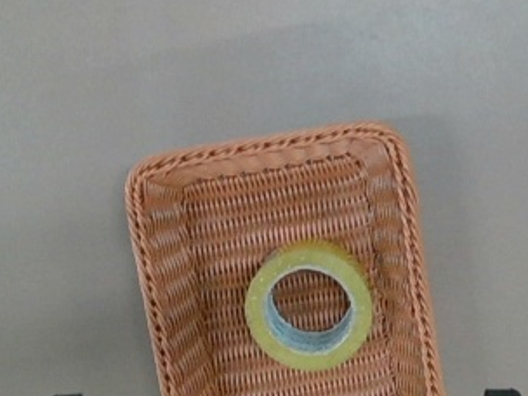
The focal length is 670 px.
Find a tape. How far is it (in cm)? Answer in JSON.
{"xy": [297, 348], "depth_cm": 60.3}
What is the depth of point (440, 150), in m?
0.627
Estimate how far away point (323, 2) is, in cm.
61.2
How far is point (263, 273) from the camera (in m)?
0.592
